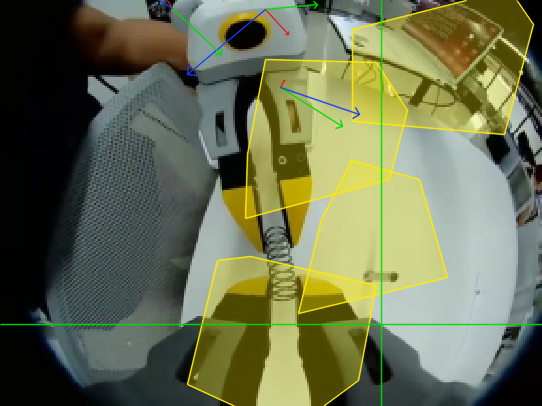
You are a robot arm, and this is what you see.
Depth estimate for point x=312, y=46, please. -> 2004 millimetres.
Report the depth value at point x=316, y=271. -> 202 millimetres.
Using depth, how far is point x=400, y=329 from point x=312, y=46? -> 3177 millimetres.
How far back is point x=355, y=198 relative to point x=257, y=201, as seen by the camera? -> 108 millimetres.
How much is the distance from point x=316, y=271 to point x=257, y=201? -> 126 millimetres.
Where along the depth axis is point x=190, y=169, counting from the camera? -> 262 millimetres.
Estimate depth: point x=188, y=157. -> 252 millimetres.
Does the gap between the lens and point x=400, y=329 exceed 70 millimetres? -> Yes.
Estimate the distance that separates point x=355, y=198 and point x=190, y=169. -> 255 millimetres.
